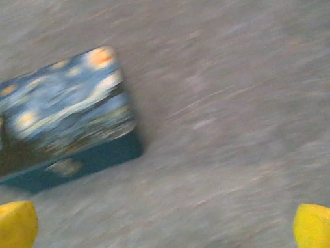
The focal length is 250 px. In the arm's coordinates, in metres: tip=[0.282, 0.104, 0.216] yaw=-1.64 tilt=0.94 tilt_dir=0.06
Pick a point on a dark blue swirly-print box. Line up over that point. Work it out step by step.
Dark blue swirly-print box: pixel (52, 112)
Where the gripper would land: (198, 239)
Gap right in the picture ≈ -0.149 m
Gap up in the picture ≈ 0.126 m
Picture right, in the arm's axes = (cos(yaw), sin(yaw)) = (cos(-1.64), sin(-1.64)) = (-0.069, -0.998)
Picture up, in the arm's axes = (-sin(yaw), cos(yaw)) = (0.998, -0.069)
Move = gap right × picture right + gap up × picture up = -0.149 × (-0.069, -0.998) + 0.126 × (0.998, -0.069) = (0.136, 0.140) m
Goal = tip + move = (0.282, 0.104) + (0.136, 0.140) = (0.418, 0.244) m
Distance to move = √(0.136² + 0.140²) = 0.195 m
Already lined up (within 0.02 m)? 0.195 ≥ 0.02, so no
